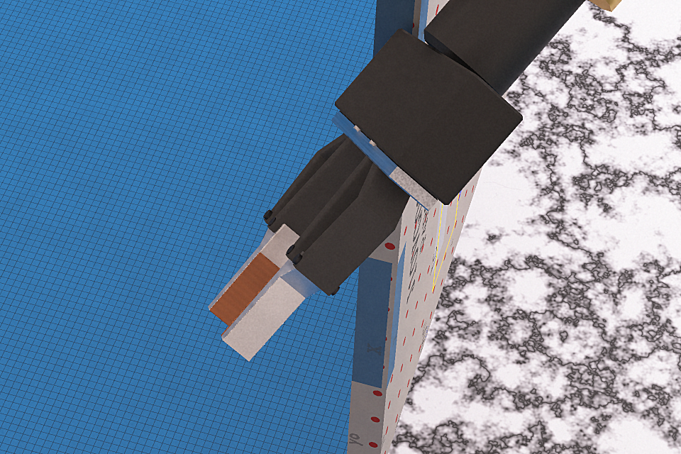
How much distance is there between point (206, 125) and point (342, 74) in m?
0.194

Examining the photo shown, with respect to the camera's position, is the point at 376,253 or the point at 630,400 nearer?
the point at 376,253

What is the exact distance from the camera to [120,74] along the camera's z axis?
258.9cm

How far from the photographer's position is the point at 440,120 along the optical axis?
76.0cm

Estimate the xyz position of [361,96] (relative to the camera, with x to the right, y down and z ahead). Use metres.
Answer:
(0.009, -0.056, 0.864)

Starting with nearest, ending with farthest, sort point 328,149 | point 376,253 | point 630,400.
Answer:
point 328,149 → point 376,253 → point 630,400

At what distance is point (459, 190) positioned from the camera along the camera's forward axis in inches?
30.21

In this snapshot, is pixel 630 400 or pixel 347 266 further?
pixel 630 400

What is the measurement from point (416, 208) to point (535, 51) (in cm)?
23.7

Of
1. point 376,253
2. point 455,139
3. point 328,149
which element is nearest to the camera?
point 455,139

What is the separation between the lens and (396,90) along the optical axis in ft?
2.713

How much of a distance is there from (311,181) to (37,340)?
4.997 ft

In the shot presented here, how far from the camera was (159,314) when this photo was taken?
235.6 centimetres

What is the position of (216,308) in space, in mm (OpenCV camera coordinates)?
(-52, 34, 853)

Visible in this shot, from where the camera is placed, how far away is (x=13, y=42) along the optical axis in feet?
8.584

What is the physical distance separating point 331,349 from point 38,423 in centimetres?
34.4

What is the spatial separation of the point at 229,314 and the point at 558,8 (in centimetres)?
18.8

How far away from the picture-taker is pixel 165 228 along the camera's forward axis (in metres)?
2.435

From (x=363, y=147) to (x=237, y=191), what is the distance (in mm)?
1659

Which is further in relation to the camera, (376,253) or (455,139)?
(376,253)

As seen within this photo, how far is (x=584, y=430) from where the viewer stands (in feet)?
4.009

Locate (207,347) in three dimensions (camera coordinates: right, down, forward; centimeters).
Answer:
(-15.3, 13.9, 232.9)

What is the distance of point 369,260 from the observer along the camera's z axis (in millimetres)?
1032
